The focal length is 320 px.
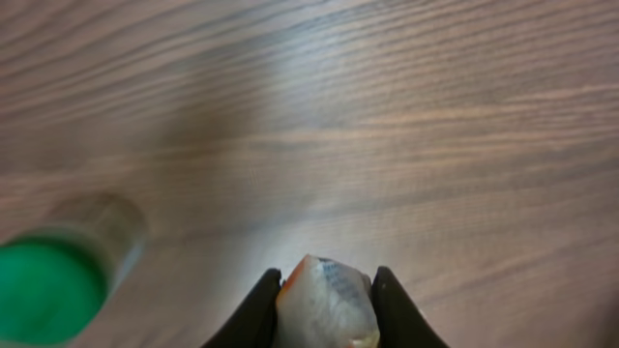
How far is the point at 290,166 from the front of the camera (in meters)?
0.259

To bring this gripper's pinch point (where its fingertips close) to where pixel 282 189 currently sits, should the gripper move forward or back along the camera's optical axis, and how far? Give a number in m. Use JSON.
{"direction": "forward", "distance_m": 0.168}

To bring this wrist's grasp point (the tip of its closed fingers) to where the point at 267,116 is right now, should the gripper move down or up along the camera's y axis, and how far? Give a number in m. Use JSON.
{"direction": "up", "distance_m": 0.080}

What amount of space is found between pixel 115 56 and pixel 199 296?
0.672 feet

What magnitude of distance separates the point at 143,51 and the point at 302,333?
0.229m

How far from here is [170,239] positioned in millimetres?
261

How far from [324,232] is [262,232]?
5.4 cm

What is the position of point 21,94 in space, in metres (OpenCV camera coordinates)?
(-0.203, -0.057, 0.218)

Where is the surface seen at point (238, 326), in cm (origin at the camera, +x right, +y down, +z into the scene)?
(-1.4, 3.0, 6.1)

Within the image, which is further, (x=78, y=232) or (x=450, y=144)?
(x=450, y=144)

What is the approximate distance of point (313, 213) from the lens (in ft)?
0.895

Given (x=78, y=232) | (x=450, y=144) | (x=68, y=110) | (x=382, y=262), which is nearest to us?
(x=78, y=232)

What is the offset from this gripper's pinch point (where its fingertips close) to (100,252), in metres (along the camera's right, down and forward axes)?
(-0.133, 0.016, 0.103)

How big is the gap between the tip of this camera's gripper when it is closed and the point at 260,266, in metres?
0.195

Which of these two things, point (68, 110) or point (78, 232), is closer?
point (78, 232)

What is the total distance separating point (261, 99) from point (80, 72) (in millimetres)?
127

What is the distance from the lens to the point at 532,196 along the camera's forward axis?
300 mm

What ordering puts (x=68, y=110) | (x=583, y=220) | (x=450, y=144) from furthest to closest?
(x=583, y=220) > (x=450, y=144) > (x=68, y=110)

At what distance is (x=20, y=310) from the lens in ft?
0.565

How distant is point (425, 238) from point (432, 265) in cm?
3.2

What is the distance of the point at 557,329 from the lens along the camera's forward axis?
353mm

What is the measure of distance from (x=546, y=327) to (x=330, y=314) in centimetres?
41.1

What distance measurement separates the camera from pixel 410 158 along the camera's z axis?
0.272 meters

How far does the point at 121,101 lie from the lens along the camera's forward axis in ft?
0.749

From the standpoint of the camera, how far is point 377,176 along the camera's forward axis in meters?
0.272

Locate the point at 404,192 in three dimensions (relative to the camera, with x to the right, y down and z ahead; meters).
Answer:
(0.084, 0.016, 0.280)
